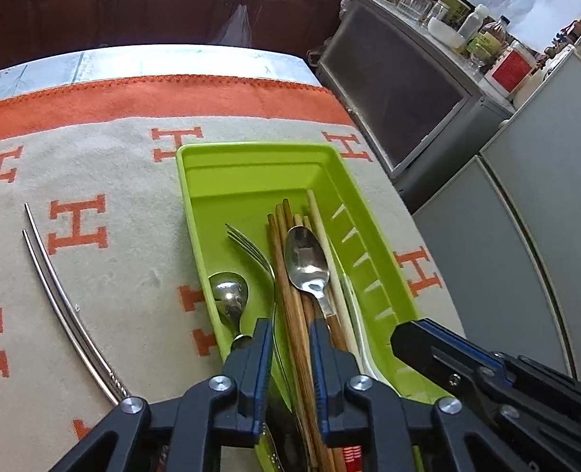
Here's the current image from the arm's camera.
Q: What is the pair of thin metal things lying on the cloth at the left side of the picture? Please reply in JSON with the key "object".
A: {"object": "metal chopsticks"}
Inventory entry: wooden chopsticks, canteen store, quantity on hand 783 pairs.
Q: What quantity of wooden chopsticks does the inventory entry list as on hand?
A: The entry lists 783 pairs of wooden chopsticks on hand.
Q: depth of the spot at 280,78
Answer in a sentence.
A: The spot at 280,78 lies at roughly 35.4 cm from the camera.
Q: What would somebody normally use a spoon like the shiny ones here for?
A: A spoon is normally used for eating, stirring or scooping food.
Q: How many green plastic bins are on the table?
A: There is one green plastic bin on the table.
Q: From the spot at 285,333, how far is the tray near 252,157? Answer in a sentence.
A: The distance from the spot at 285,333 to the tray near 252,157 is 11.9 cm.
